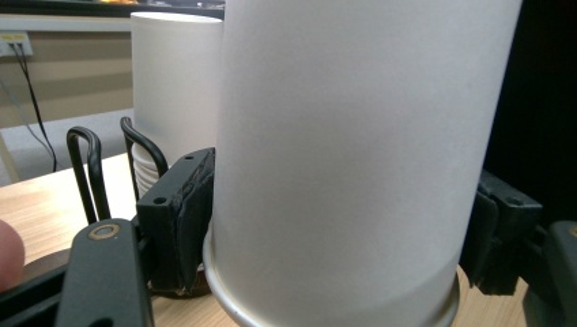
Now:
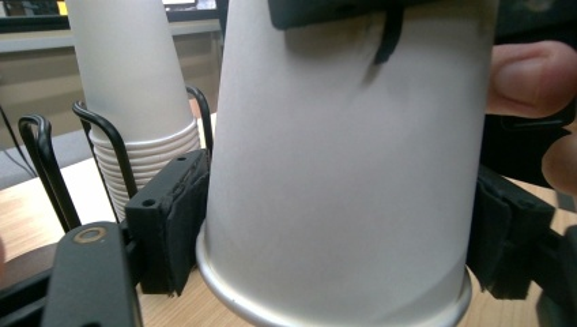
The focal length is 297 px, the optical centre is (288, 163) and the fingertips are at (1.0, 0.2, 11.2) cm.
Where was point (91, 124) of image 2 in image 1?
[136, 143]
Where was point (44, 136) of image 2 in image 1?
[95, 156]
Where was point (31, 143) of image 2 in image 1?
[77, 156]
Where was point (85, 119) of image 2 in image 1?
[130, 137]
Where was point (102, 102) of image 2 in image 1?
[151, 125]
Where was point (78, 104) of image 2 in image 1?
[125, 120]
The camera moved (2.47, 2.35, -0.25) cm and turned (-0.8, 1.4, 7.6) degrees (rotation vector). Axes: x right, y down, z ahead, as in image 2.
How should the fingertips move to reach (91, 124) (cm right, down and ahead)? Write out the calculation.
In image 1: (136, 143)
Lens distortion: small
Corrected for the turn = (136, 143) rotated by (0.8, -1.4, -7.6) degrees = (125, 160)
Parallax in y = 160 - 124 = 36 px
Pixels from centre = 160 - 163 = -3 px
Depth = (focal length * move down - pixels from centre * move ahead) / parallax = (297 * 2.35 - (-3) * (-0.25)) / 36 = (697.95 - 0.75) / 36 = 697.2 / 36 = 19.4 cm
Right of the camera = (x - centre x) * depth / focal length = (91 - 288) * 19.4 / 297 = -12.9 cm
Down from the camera = (y - centre y) * depth / focal length = (124 - 163) * 19.4 / 297 = -2.5 cm
Offset = (right, down, depth) - fingertips = (-12.9, -2.5, 19.4) - (1.0, 0.2, 11.2) = (-13.9, -2.7, 8.2) cm
Between the fingers? no
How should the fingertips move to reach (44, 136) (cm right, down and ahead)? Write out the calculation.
In image 1: (95, 156)
Lens distortion: small
Corrected for the turn = (95, 156) rotated by (0.8, -1.4, -7.6) degrees = (85, 178)
Parallax in y = 178 - 136 = 42 px
Pixels from centre = 178 - 163 = 15 px
Depth = (focal length * move down - pixels from centre * move ahead) / parallax = (297 * 2.35 - 15 * (-0.25)) / 42 = (697.95 - (-3.75)) / 42 = 701.7 / 42 = 16.7 cm
Right of the camera: about -13.9 cm
Down from the camera: about -1.5 cm
Offset = (right, down, depth) - fingertips = (-13.9, -1.5, 16.7) - (1.0, 0.2, 11.2) = (-14.9, -1.7, 5.5) cm
Between the fingers? no
